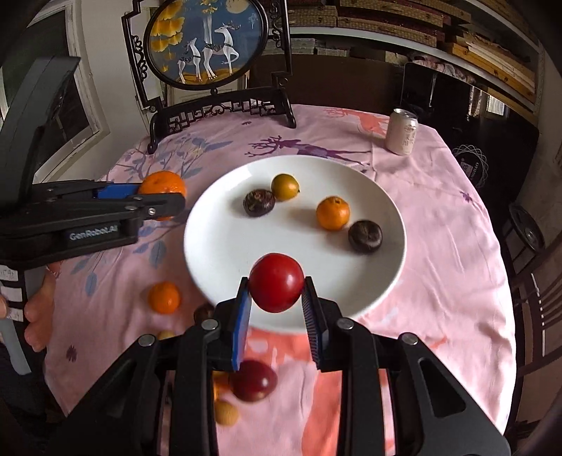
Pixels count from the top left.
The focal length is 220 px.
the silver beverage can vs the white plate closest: the white plate
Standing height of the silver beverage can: 8 cm
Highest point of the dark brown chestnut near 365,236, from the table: 3 cm
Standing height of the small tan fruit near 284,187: 4 cm
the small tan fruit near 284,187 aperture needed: 3 cm
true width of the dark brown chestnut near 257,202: 4 cm
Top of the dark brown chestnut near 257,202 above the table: 3 cm
